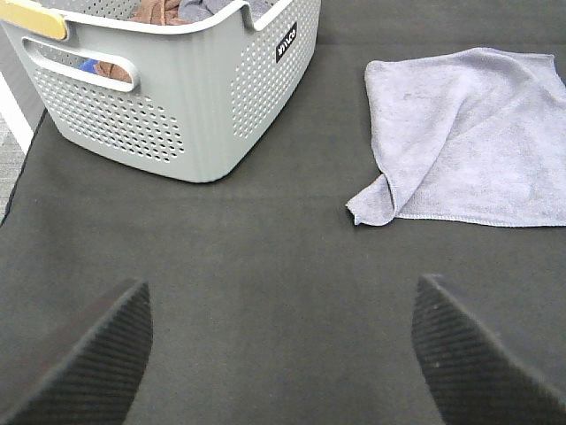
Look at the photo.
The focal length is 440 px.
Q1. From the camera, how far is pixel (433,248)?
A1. 43.9 cm

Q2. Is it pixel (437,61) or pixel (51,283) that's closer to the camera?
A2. Pixel (51,283)

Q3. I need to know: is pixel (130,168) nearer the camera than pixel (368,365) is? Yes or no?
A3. No

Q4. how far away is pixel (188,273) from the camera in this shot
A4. 41.5 cm

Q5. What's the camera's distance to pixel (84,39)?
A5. 36.3 cm

